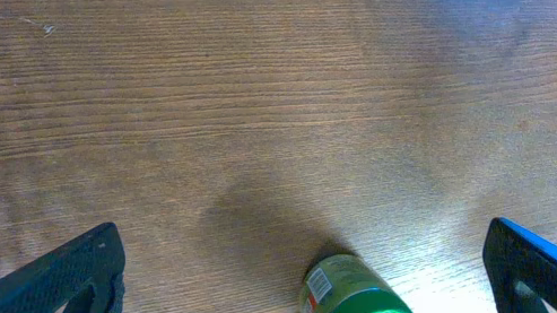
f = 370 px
(1) Q: how far are the fingertips from the barcode label near (319, 284), in cm? Number only.
Solution: 19.2
